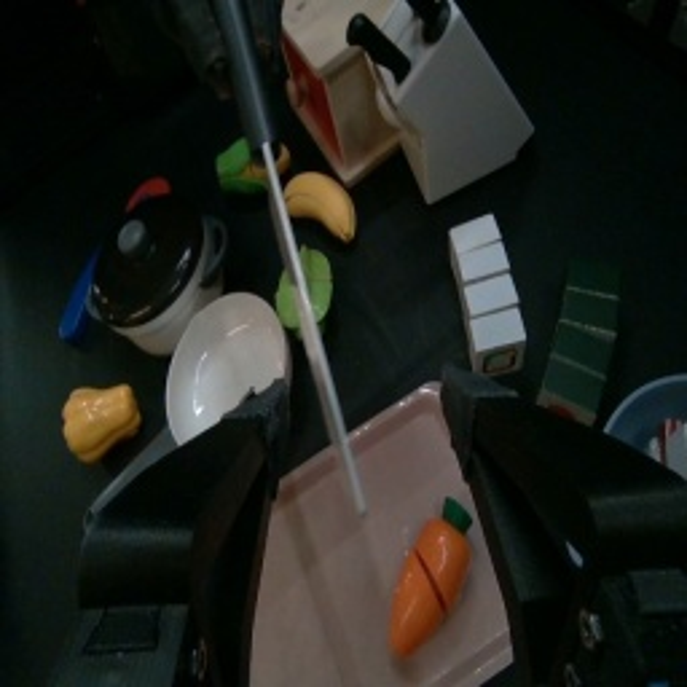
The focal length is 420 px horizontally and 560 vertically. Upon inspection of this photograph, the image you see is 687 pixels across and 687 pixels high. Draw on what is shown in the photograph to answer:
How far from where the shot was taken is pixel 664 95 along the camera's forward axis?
15.38 inches

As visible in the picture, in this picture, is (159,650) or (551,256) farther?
(551,256)

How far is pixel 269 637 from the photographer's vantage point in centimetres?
29.8

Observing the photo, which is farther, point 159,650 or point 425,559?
point 425,559

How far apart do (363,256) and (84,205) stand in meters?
0.40

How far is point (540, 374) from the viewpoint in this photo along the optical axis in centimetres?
32.2

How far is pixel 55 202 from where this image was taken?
570mm

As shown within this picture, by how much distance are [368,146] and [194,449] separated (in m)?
0.38

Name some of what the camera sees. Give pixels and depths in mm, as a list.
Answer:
- pinkish cutting board [312, 578]: 306 mm
- plastic-looking orange carrot [430, 586]: 256 mm

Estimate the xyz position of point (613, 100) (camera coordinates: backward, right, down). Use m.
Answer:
(-0.404, 0.259, -0.175)

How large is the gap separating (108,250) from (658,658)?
43.6 centimetres

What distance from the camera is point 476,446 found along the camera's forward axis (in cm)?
12.2

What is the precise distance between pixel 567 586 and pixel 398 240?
32.5 cm

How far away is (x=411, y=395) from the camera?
334mm

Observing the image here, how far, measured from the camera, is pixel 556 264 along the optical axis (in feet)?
1.16

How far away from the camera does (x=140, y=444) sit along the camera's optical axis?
38.5 cm

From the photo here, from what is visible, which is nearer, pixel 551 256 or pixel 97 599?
pixel 97 599

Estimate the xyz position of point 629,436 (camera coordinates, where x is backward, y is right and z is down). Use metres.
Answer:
(-0.264, 0.179, 0.045)
